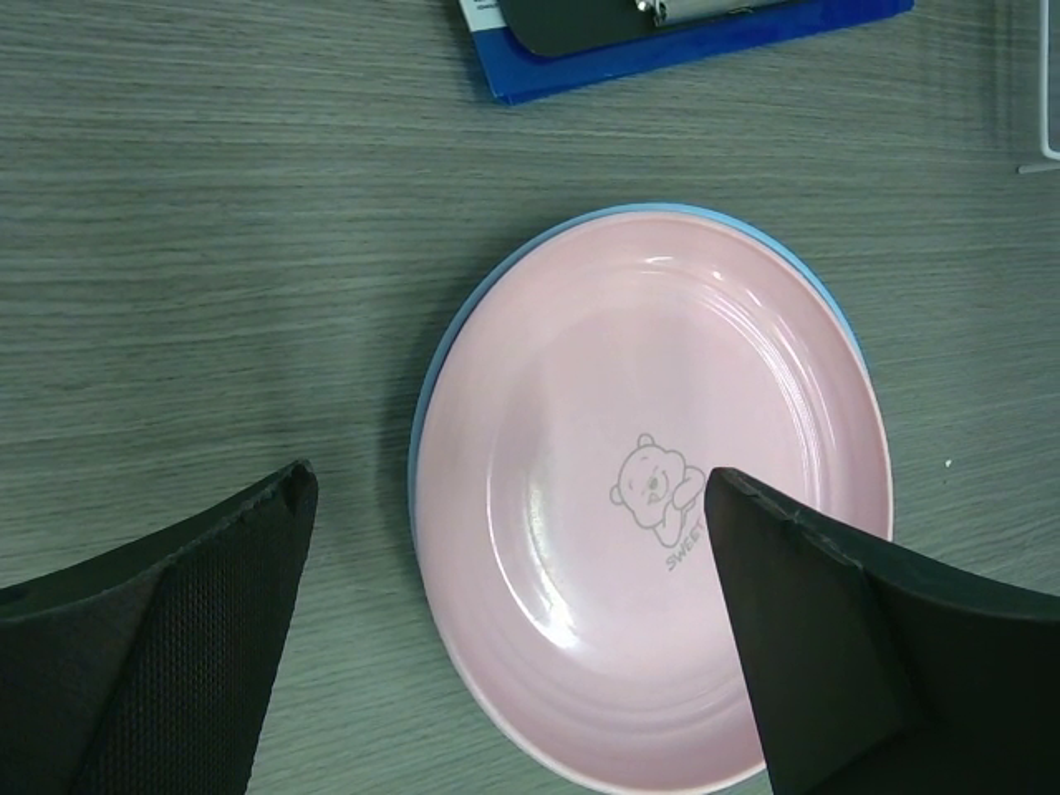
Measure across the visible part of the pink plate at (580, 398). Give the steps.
Real size ≈ 19.5 cm
Opposite edges: (502, 731), (777, 241)
Size in the image = sqrt((777 - 502)^2 + (731 - 241)^2) = 562 px
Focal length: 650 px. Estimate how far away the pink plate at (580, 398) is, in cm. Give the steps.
Depth = focal length * real size / size in the image = 650 * 19.5 / 562 = 22.6 cm
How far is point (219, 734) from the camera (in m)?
0.101
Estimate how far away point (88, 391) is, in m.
0.189
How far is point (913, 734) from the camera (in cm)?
7.4
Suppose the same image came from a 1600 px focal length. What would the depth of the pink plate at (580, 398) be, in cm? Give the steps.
Depth = focal length * real size / size in the image = 1600 * 19.5 / 562 = 55.5 cm
